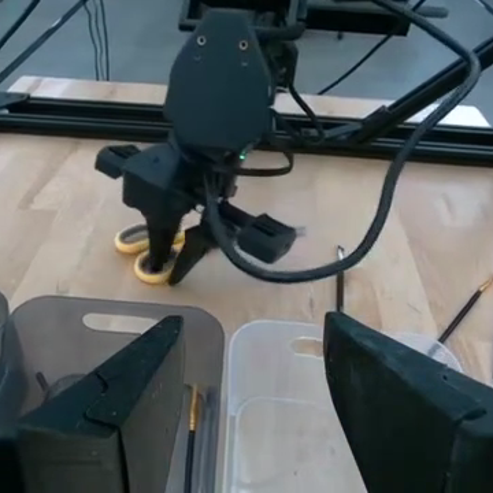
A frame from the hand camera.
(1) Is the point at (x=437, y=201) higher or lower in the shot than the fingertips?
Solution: Higher
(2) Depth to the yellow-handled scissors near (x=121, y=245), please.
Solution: 17.4 inches
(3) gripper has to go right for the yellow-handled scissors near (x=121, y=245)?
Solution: No
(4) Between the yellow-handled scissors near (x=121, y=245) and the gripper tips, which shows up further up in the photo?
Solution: The yellow-handled scissors near (x=121, y=245)
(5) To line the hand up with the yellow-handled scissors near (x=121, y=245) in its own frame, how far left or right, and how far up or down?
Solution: 4.0 inches to the left, 3.6 inches down
